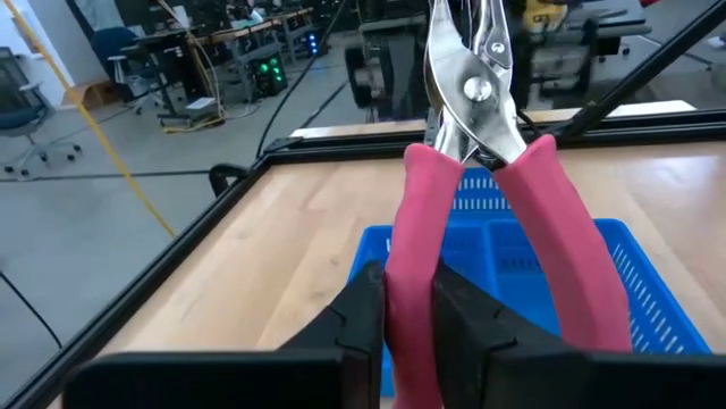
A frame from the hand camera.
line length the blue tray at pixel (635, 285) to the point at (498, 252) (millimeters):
104
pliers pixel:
(427, 216)
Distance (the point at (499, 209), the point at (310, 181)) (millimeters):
299
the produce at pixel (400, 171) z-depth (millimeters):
No produce in this image.
